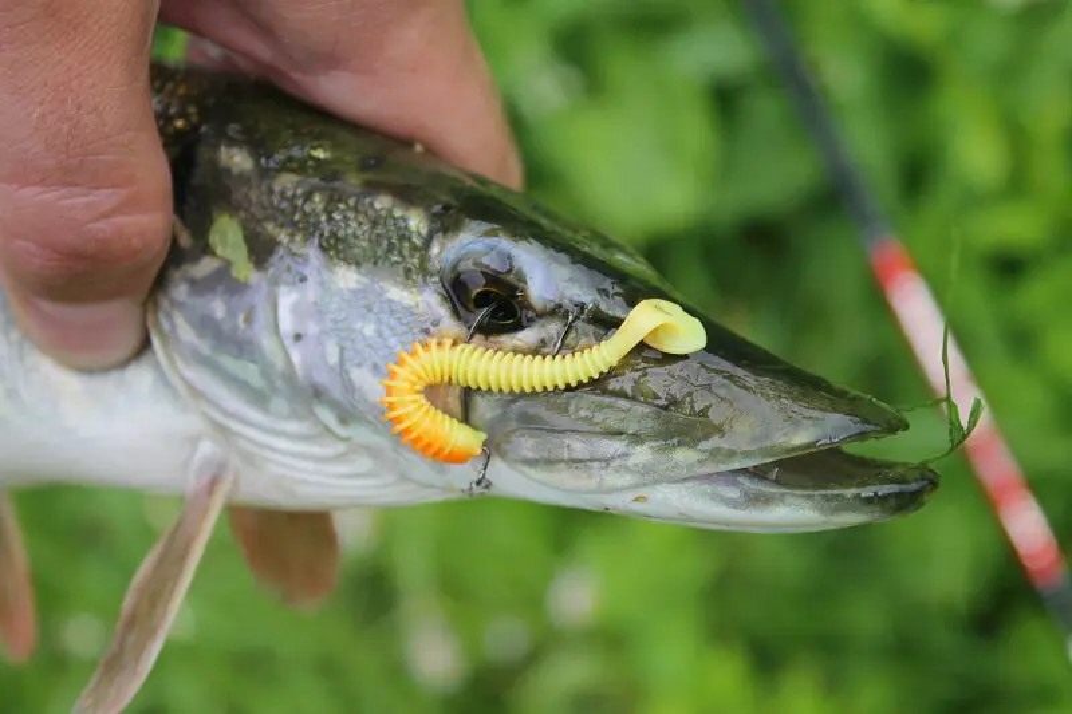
From the viewpoint of this photo, the yellow soft plastic lure seen at [516, 375] is 23.2 centimeters away.
